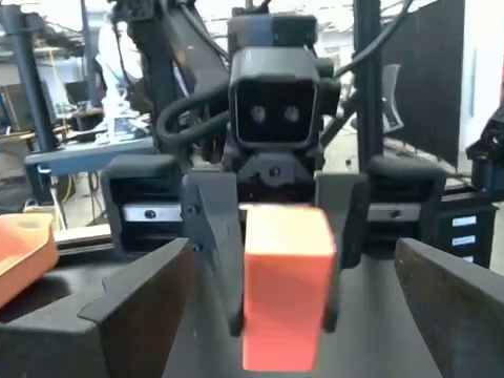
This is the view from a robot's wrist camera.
What's the z-distance of the orange block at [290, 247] from the camera?
Answer:
0.111 m
